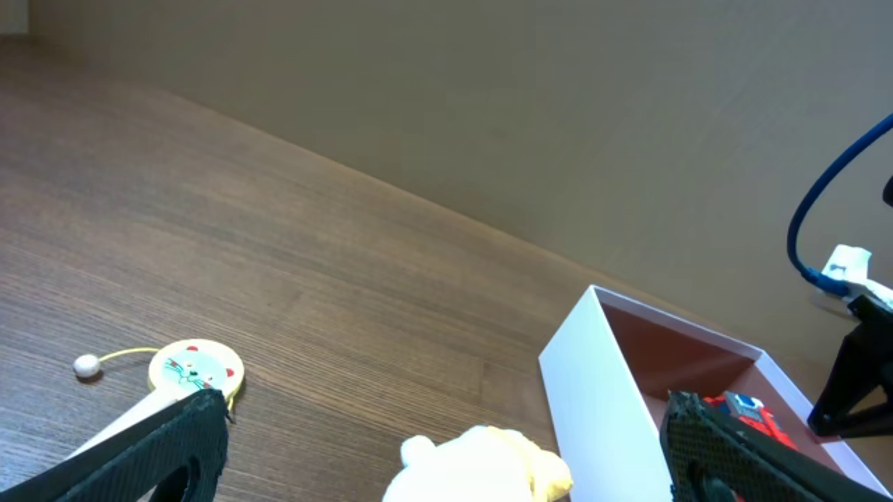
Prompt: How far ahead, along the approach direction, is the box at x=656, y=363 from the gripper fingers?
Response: roughly 10.2 inches

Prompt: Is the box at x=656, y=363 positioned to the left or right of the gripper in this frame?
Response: right

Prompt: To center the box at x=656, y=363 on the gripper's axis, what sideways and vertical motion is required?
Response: right by 7.6 inches, down by 8.1 inches

